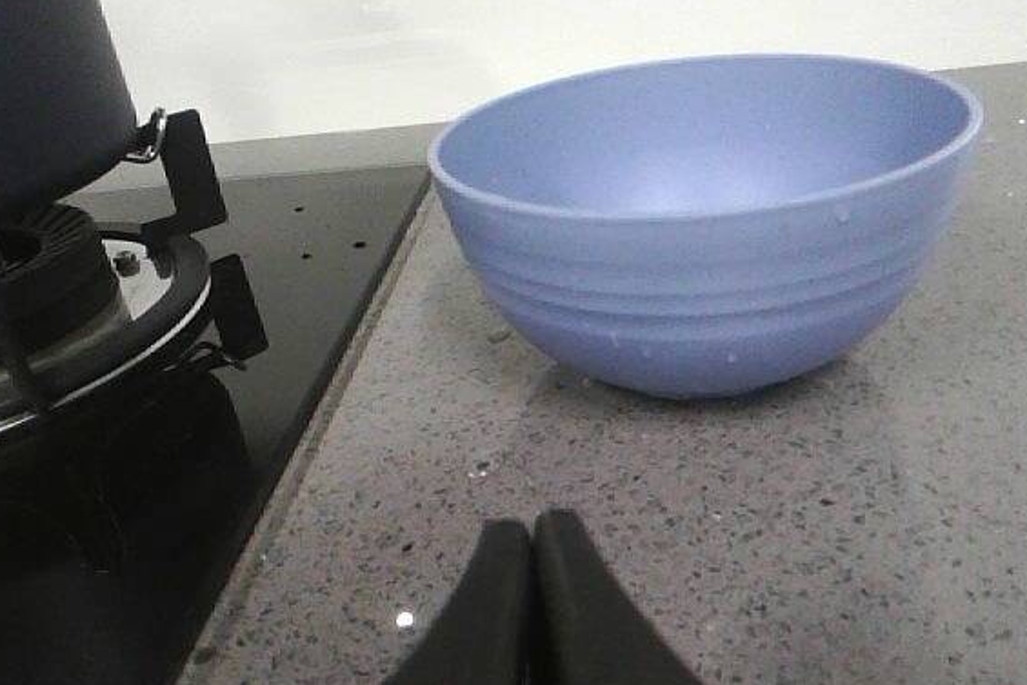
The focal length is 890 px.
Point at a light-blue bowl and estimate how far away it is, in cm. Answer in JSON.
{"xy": [711, 222], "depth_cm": 18.8}
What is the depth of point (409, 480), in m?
0.242
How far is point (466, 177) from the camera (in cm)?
27.1
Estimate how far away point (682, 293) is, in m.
0.200
